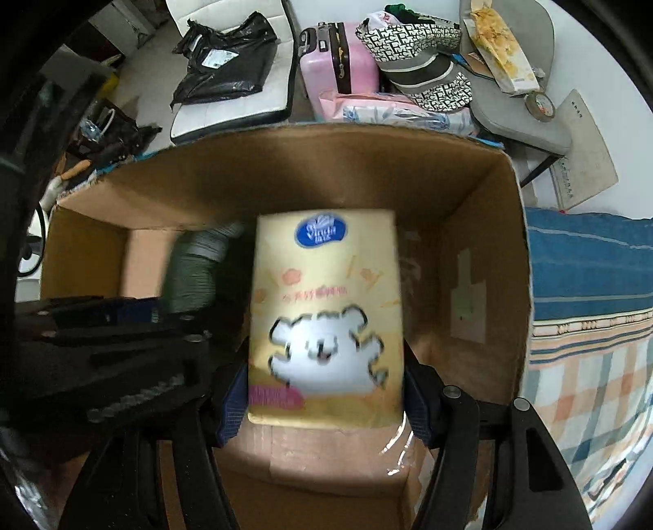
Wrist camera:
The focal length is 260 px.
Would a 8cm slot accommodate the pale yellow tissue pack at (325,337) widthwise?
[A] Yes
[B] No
[A]
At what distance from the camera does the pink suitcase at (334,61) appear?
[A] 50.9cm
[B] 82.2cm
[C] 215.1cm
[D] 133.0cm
[A]
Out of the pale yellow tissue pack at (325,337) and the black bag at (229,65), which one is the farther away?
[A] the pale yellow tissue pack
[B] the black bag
[B]
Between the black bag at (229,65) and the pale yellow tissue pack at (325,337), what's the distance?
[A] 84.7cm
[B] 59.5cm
[A]
